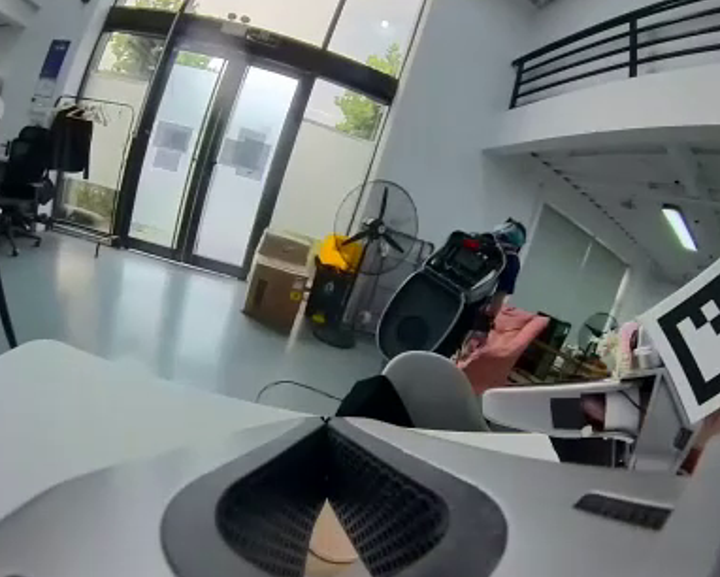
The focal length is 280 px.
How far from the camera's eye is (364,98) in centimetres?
288.2

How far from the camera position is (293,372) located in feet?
6.138

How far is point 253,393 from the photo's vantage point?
4.983 feet

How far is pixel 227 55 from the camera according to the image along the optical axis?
90.55 inches

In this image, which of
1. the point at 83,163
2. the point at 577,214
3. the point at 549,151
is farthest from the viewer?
the point at 577,214

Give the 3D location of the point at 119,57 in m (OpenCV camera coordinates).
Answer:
(-2.609, -2.582, 1.921)

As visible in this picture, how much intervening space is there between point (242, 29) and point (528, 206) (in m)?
4.091

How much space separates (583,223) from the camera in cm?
386.8

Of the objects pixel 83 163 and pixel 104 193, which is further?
pixel 104 193

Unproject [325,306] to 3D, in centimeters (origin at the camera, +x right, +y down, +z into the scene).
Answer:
(-35.3, 18.4, 286.8)

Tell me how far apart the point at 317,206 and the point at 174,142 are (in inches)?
69.34

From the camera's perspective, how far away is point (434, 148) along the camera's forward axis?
2939 millimetres

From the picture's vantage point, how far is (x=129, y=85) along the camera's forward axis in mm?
2080

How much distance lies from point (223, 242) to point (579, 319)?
5834 millimetres

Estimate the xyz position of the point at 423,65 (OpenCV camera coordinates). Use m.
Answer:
(0.755, -2.458, 2.630)

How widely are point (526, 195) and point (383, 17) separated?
112.81 inches

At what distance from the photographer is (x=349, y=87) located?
2764 mm

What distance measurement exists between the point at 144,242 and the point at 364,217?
252.5 centimetres

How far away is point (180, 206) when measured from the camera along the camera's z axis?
2679 millimetres

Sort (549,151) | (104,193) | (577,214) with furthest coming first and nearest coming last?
(577,214) > (549,151) > (104,193)

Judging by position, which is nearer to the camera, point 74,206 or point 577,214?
point 74,206

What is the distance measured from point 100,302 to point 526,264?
479.5 centimetres
